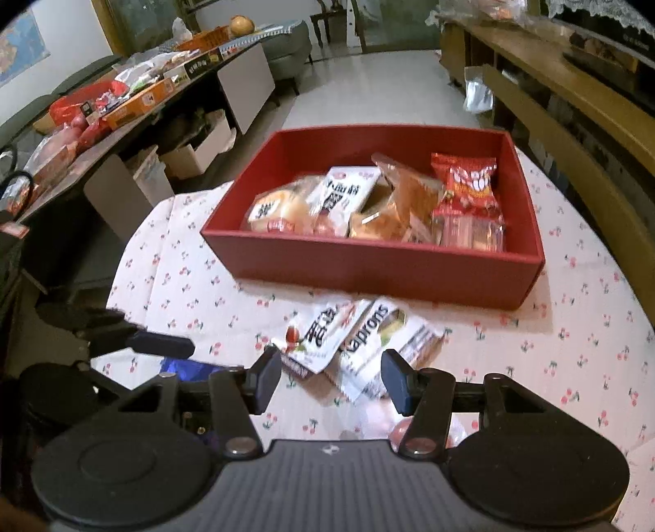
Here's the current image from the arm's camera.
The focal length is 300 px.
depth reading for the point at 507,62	47.8 cm.
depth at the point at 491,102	67.7 cm.
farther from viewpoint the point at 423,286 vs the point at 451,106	The point at 451,106.
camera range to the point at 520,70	43.4 cm.
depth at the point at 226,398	7.4 cm.
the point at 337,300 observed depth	26.5 cm.
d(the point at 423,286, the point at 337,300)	7.6 cm.
